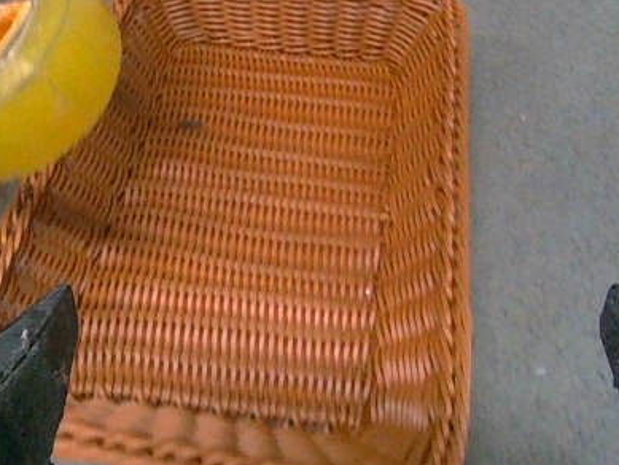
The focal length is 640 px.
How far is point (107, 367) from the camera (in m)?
0.34
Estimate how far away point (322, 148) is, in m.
0.43
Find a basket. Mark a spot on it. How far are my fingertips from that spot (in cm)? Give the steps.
Where the fingertips would meet: at (325, 301), depth ≈ 10.0 cm
Basket: at (255, 223), depth ≈ 39.2 cm
Forward = object depth - fingertip depth = 39.2 - 10.0 = 29.2 cm
Right of the fingertips ≈ -2.1 cm
Down from the fingertips ≈ 1.7 cm
Straight-line distance = √(forward² + right² + down²) = √(29.2² + (-2.1)² + 1.7²) = 29.3 cm
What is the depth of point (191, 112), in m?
0.45
